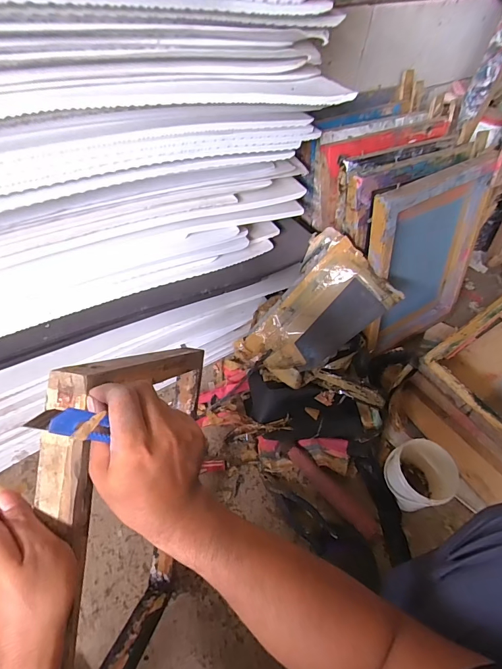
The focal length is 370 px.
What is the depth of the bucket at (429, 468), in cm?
77.1
